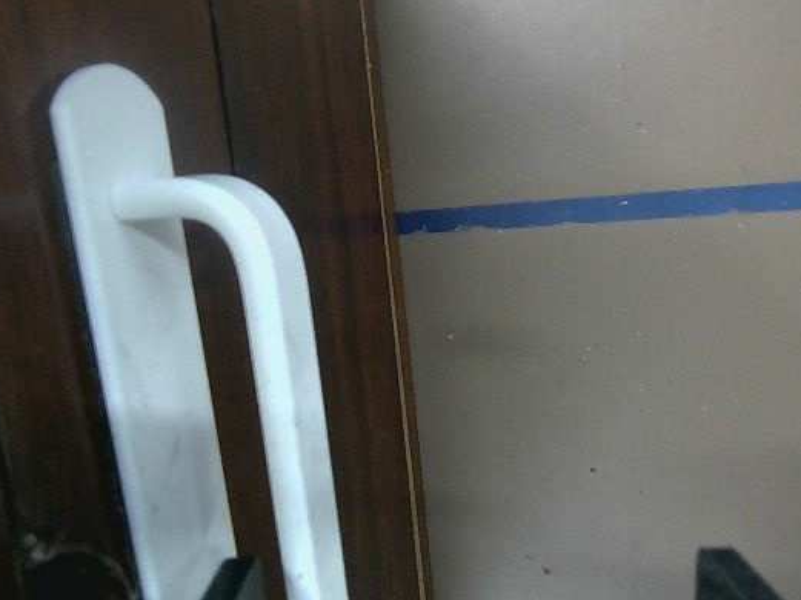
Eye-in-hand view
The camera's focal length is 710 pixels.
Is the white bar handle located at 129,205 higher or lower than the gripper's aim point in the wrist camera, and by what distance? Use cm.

7.9 centimetres up.

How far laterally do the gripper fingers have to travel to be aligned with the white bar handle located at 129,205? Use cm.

6.5 centimetres left.

